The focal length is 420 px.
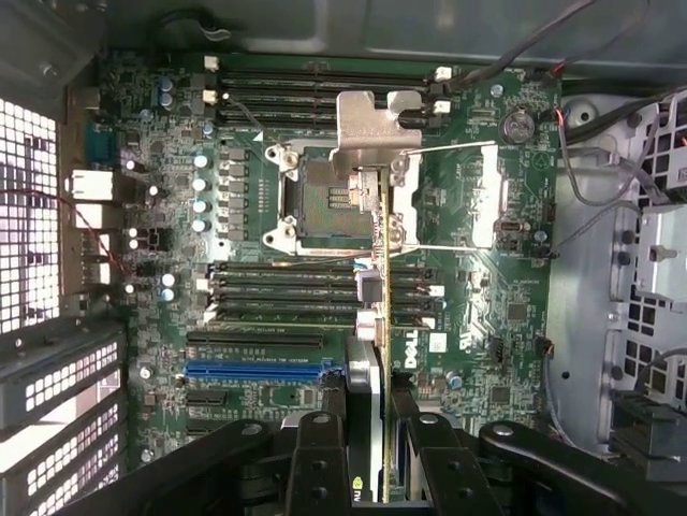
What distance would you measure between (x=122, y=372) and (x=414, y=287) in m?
0.202

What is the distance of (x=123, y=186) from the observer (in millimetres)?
261

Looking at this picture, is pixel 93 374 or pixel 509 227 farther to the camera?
pixel 509 227

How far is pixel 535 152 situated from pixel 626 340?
0.150 meters

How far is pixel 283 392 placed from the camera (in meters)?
0.287

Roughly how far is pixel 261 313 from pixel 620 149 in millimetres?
279

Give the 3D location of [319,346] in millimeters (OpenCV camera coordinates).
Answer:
(-15, 55, 282)

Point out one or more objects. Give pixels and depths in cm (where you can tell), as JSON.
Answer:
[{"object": "motherboard", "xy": [484, 269], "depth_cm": 28.5}, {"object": "open CPU socket", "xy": [337, 198], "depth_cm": 27.7}, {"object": "gpu", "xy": [371, 354]}]

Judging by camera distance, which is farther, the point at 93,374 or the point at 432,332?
the point at 432,332

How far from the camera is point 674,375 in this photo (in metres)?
0.258

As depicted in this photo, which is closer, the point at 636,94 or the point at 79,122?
the point at 79,122

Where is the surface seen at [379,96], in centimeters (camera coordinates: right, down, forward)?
(2.4, -10.8, 27.2)

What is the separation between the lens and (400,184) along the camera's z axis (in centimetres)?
27.2

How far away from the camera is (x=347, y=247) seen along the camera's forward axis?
0.280 metres

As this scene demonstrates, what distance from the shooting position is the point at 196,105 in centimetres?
27.1

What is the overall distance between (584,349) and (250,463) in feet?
0.955

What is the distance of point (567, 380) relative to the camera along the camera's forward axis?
1.004ft

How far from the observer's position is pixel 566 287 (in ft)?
0.980
